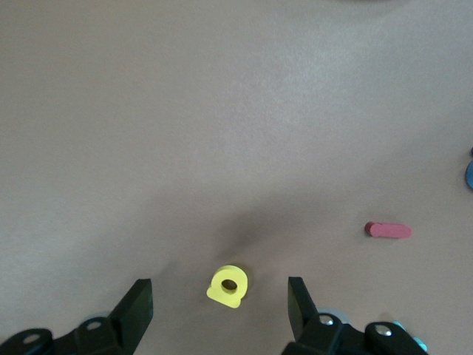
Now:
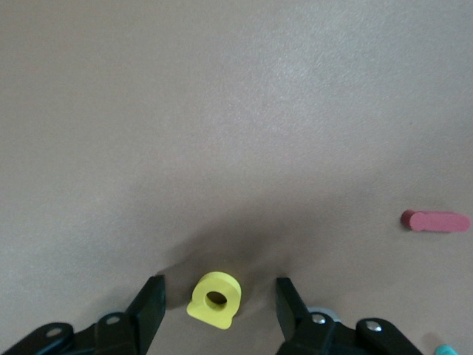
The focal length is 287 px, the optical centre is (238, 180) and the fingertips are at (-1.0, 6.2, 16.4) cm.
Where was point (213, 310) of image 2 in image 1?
[227, 293]
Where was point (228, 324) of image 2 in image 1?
[237, 304]
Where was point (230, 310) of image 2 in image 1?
[239, 294]
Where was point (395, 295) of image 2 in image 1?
[361, 284]
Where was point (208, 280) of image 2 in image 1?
[224, 271]
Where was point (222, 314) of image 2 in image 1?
[233, 297]
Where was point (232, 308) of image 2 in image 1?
[241, 292]
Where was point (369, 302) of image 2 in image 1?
[342, 290]
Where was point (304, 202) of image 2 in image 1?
[295, 214]
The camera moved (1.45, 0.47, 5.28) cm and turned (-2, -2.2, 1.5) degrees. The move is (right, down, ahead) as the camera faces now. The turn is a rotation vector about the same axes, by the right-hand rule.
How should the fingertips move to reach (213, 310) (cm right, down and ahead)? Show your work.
Same point in image 1: (227, 293)
Lens distortion: small
With the camera's turn undone = (227, 293) rotated by (2, 2.2, -1.5) degrees = (241, 282)
Parallax in x = 241 - 213 = 28 px
Pixels from centre = 241 - 238 = 3 px
Depth = (focal length * move right - pixels from centre * move ahead) / parallax = (287 * 1.45 - 3 * 5.28) / 28 = (416.15 - 15.84) / 28 = 400.31 / 28 = 14.3 cm
Right of the camera = (x - centre x) * depth / focal length = (213 - 238) * 14.3 / 287 = -1.2 cm
Down from the camera = (y - centre y) * depth / focal length = (310 - 180) * 14.3 / 287 = 6.5 cm
Offset = (right, down, depth) - fingertips = (-1.2, 6.5, 14.3) - (-1.0, 6.2, 16.4) = (-0.2, 0.3, -2.1) cm
If I closed now, would that point be between the fingertips? yes
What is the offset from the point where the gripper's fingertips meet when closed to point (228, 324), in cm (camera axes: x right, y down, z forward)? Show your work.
Same point in image 1: (237, 304)
Lens distortion: small
With the camera's turn undone = (237, 304) rotated by (2, 2.2, -1.5) degrees = (251, 292)
Parallax in y = 292 - 324 = -32 px
Pixels from centre = 292 - 180 = 112 px
Depth = (focal length * move down - pixels from centre * move ahead) / parallax = (287 * 0.47 - 112 * 5.28) / (-32) = (134.89 - 591.36) / (-32) = -456.47 / (-32) = 14.3 cm
Right of the camera = (x - centre x) * depth / focal length = (228 - 238) * 14.3 / 287 = -0.5 cm
Down from the camera = (y - centre y) * depth / focal length = (324 - 180) * 14.3 / 287 = 7.2 cm
Offset = (right, down, depth) - fingertips = (-0.5, 7.2, 14.3) - (-1.0, 6.2, 16.4) = (0.5, 1.0, -2.1) cm
If I closed now, would that point be between the fingertips? yes
